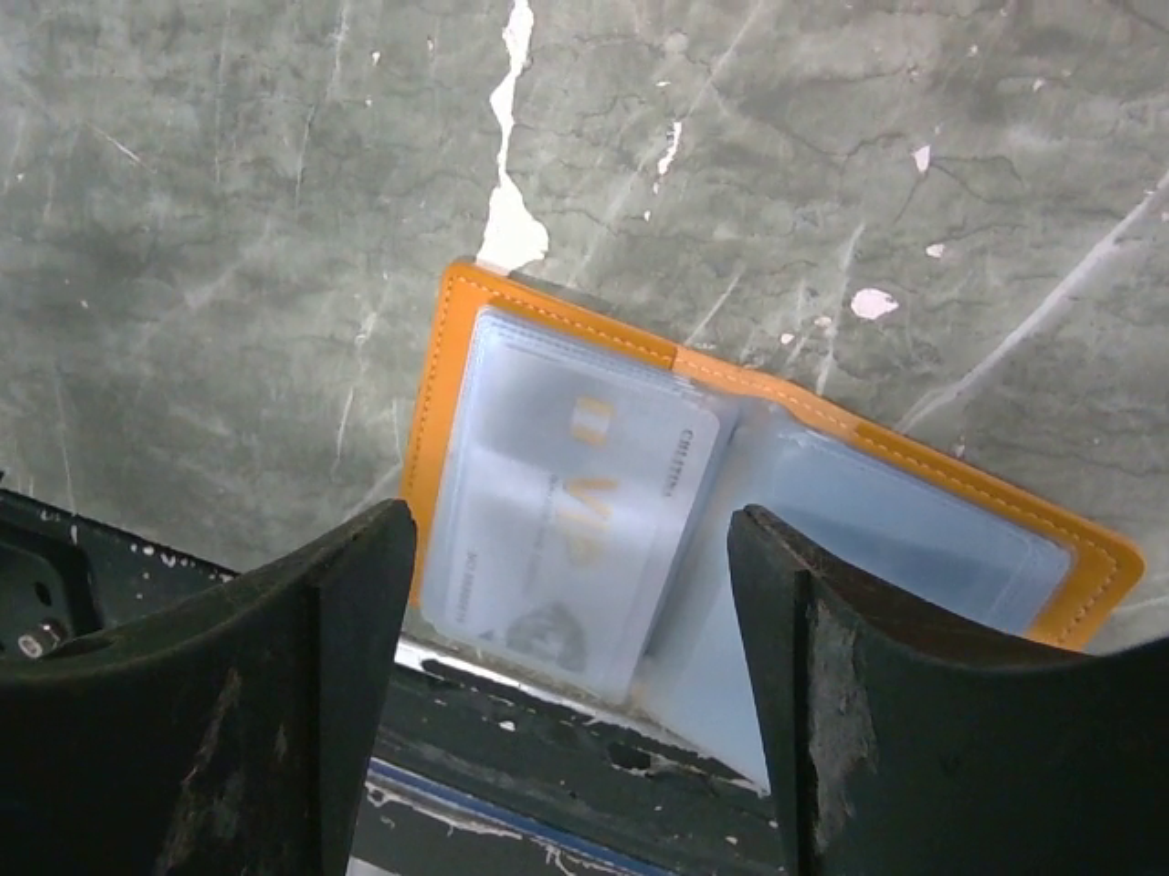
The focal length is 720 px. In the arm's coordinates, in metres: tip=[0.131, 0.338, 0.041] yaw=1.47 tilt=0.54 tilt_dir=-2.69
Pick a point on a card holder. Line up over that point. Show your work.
Card holder: pixel (587, 455)
Going straight down, the gripper lands at: (609, 473)
Error right in the picture ≈ -0.005 m
Error up in the picture ≈ 0.004 m
Picture right, in the arm's axes = (cos(yaw), sin(yaw)) = (cos(1.47), sin(1.47)) = (0.101, 0.995)
Picture up, in the arm's axes = (-sin(yaw), cos(yaw)) = (-0.995, 0.101)
Move = error right × picture right + error up × picture up = -0.005 × (0.101, 0.995) + 0.004 × (-0.995, 0.101) = (-0.004, -0.005) m
New position = tip + move = (0.131, 0.338) + (-0.004, -0.005) = (0.127, 0.333) m
Length of the move = √((-0.004)² + (-0.005)²) = 0.006 m
Lined up before moving (within 0.02 m)? 0.006 < 0.02, so yes
